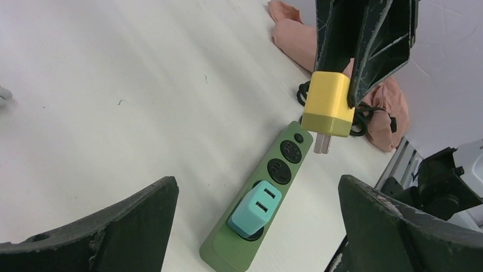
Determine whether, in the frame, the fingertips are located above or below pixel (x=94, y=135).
below
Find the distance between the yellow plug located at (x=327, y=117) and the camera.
roughly 20.2 centimetres
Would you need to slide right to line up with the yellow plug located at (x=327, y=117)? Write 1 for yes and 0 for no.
1
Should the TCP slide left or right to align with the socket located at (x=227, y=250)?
left
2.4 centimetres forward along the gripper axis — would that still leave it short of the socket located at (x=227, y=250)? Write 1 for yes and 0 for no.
0
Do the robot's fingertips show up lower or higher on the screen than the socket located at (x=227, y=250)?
higher
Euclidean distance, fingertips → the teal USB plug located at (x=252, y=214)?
roughly 10.9 centimetres
